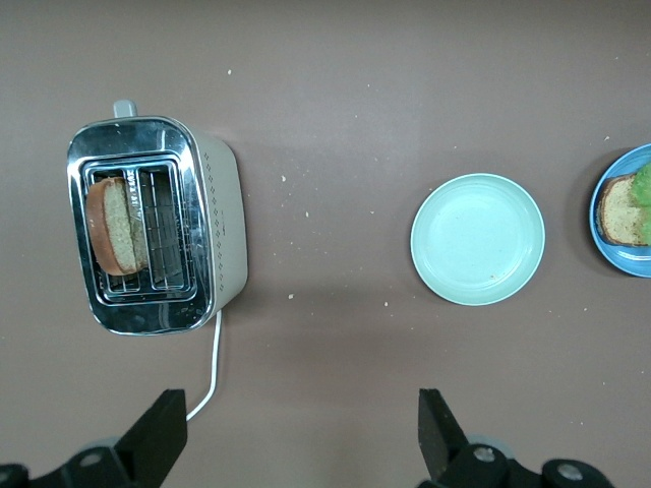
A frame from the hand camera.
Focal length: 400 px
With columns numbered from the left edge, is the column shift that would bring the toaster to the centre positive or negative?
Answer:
positive
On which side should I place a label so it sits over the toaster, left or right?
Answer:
left
